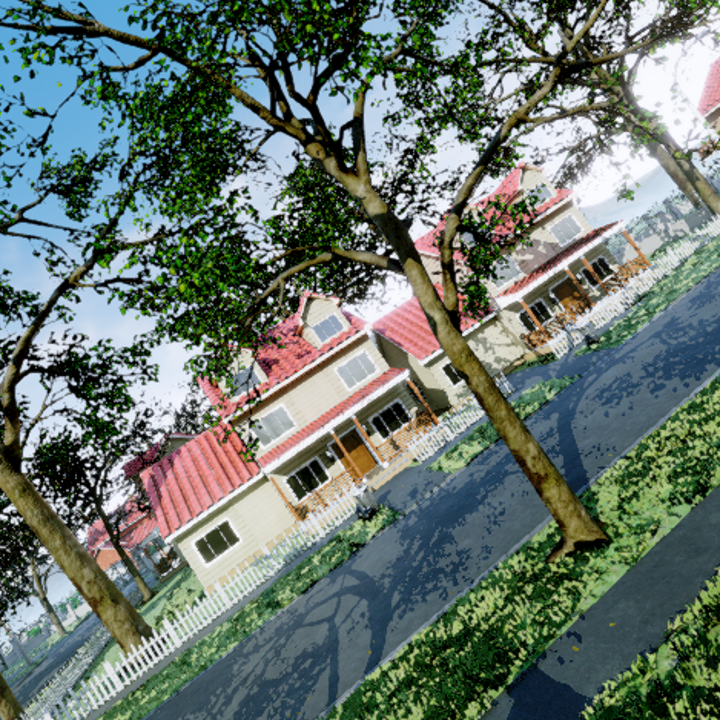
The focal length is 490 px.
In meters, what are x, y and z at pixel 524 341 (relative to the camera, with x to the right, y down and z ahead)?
(8.79, -1.00, 27.02)

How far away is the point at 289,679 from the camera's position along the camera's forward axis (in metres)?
10.5

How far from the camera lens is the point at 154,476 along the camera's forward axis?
2486cm

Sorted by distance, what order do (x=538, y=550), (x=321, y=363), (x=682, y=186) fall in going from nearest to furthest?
(x=538, y=550) → (x=321, y=363) → (x=682, y=186)

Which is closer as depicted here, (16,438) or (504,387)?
(16,438)

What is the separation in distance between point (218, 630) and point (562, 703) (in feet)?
46.5

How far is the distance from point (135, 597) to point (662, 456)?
37.6 meters

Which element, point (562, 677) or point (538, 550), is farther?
point (538, 550)

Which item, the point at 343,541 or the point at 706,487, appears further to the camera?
the point at 343,541

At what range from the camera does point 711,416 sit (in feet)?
31.8

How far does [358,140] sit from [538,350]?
2021cm

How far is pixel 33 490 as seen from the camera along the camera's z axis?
18824 mm

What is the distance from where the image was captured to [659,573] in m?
6.65

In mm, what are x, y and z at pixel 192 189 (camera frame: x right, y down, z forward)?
(-3781, -3831, 10809)

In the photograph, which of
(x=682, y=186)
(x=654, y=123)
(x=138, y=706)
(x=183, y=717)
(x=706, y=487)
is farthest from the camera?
(x=682, y=186)

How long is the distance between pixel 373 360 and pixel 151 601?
22.9m

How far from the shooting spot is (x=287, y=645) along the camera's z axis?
1216 centimetres

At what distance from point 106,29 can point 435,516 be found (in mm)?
13390

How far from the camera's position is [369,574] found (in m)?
13.2

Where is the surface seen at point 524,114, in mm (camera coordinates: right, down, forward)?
(2592, -3911, 7924)

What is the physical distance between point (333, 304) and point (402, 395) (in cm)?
579

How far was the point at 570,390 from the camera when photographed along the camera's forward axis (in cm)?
1778

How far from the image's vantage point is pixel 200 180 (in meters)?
10.8
